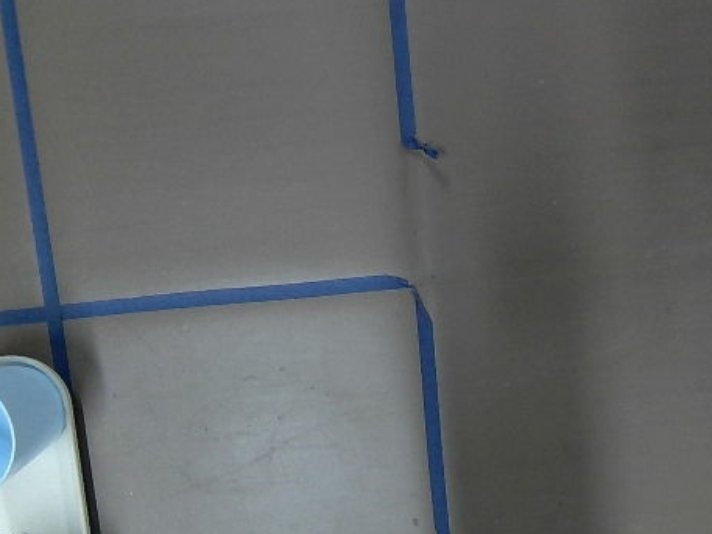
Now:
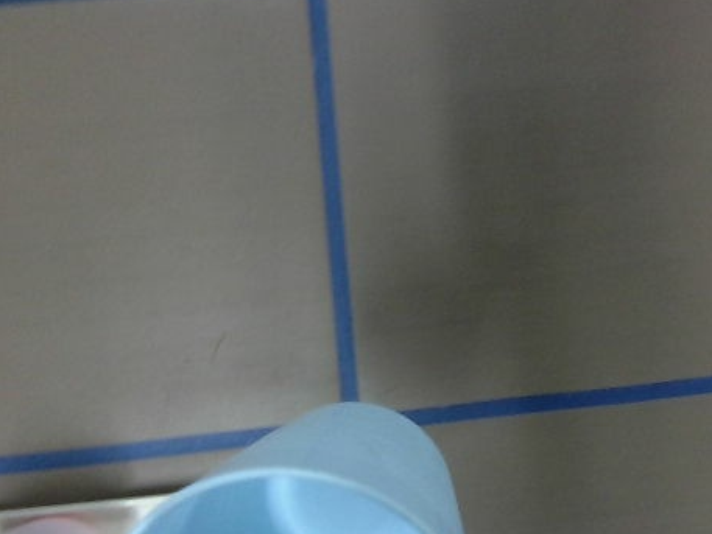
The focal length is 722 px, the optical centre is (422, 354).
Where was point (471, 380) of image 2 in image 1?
[158, 278]
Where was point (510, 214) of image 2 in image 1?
[184, 131]
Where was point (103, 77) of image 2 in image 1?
out of view
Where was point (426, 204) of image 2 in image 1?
[110, 124]
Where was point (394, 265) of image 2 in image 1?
[86, 177]
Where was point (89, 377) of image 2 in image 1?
out of view
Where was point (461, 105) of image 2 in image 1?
[137, 36]
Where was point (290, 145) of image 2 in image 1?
out of view
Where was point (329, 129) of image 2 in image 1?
[24, 59]
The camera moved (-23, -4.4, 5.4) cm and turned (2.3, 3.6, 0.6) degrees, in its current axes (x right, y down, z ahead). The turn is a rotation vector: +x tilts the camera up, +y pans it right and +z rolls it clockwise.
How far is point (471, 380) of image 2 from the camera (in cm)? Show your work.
In image 1: (158, 278)
Lens distortion: small
With the camera's turn undone = (158, 278) rotated by (-2.3, -3.6, -0.6) degrees = (106, 309)
Parallax in x = 106 - 471 = -365 px
Pixels from centre = 106 - 422 = -316 px
Depth = (focal length * move right - pixels from centre * move ahead) / parallax = (722 * (-23) - (-316) * 5.4) / (-365) = (-16606 - (-1706.4)) / (-365) = -14899.6 / (-365) = 40.8 cm
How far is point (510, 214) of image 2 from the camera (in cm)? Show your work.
In image 1: (184, 131)
Lens distortion: small
With the camera's turn undone = (184, 131) rotated by (-2.3, -3.6, -0.6) degrees = (133, 160)
Parallax in x = 133 - 510 = -377 px
Pixels from centre = 133 - 422 = -289 px
Depth = (focal length * move right - pixels from centre * move ahead) / parallax = (722 * (-23) - (-289) * 5.4) / (-377) = (-16606 - (-1560.6)) / (-377) = -15045.4 / (-377) = 39.9 cm
